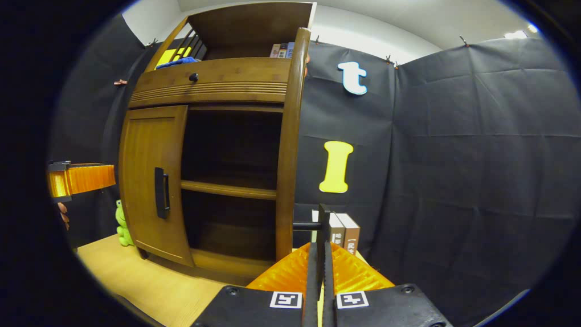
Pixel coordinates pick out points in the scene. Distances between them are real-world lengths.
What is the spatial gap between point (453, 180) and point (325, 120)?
2.540 feet

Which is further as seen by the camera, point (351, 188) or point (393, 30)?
point (393, 30)

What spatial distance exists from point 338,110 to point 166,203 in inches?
38.15

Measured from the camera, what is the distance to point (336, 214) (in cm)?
60.8

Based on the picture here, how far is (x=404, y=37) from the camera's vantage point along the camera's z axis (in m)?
1.332

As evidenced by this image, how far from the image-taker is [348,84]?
0.975 metres

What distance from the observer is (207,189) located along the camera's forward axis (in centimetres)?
42.9

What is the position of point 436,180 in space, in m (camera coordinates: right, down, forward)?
(0.719, 0.101, 0.697)

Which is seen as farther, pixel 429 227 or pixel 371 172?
pixel 371 172

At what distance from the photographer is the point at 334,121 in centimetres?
98.8

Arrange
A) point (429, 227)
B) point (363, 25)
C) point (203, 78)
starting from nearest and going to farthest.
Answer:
point (203, 78), point (429, 227), point (363, 25)

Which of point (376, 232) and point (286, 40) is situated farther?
point (376, 232)

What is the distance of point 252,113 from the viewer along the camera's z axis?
45.5 centimetres

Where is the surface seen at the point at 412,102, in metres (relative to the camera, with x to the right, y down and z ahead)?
(0.738, -0.435, 0.882)

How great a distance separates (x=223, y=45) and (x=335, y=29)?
113.8 cm

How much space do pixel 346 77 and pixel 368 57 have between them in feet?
1.144

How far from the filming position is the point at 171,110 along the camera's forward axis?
40.9 centimetres

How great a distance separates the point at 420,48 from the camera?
1349 mm

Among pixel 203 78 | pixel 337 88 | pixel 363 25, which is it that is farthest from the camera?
pixel 363 25

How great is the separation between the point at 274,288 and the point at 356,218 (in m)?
1.091

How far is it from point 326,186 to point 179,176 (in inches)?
30.64

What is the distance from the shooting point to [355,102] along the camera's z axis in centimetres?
99.5

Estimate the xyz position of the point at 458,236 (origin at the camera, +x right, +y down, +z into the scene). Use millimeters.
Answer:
(747, 394, 503)
